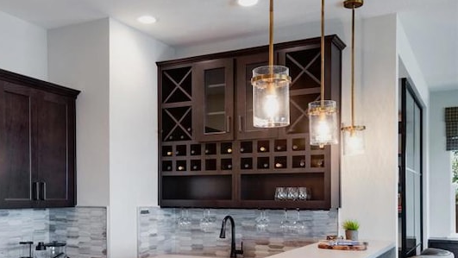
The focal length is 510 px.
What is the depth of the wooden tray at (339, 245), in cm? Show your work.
Edges: (317, 244), (367, 246)
Physical span ≈ 35.8 cm
Span in pixels = √((367 - 317)² + (246 - 244)²) = 50 px
Depth = focal length × physical span / span in pixels = 510 × 35.8 / 50 = 365.2 cm
